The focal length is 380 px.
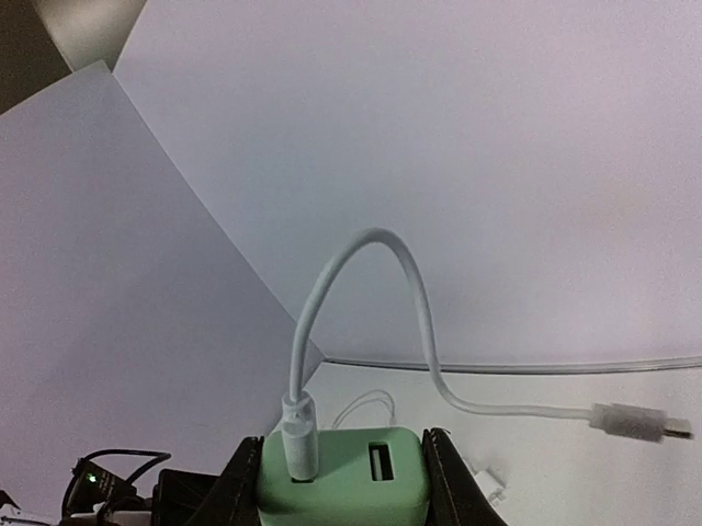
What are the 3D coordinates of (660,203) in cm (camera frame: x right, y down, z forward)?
(36.8, -7.0, 32.6)

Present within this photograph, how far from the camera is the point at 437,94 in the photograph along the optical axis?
407mm

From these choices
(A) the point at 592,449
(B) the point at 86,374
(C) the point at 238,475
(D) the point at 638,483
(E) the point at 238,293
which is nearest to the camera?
(C) the point at 238,475

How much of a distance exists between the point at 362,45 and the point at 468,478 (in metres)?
0.46

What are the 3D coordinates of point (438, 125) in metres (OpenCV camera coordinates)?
(0.117, -0.170, 0.433)

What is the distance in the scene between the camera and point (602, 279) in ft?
1.43

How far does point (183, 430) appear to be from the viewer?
0.73 metres

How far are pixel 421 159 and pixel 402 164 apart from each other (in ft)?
0.10

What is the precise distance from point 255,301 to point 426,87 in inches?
26.32

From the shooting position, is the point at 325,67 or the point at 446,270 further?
the point at 446,270

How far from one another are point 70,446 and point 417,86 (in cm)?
86.1

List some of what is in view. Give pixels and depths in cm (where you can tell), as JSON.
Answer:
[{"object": "short white lead", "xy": [416, 283]}, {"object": "plug", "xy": [342, 481], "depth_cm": 7.8}]

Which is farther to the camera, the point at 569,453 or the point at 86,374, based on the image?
the point at 86,374

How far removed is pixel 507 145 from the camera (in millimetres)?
402

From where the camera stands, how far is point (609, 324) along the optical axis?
469 mm

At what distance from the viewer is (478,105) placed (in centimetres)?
38.9

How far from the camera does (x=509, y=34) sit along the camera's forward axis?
0.32 m

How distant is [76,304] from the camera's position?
2.016 feet
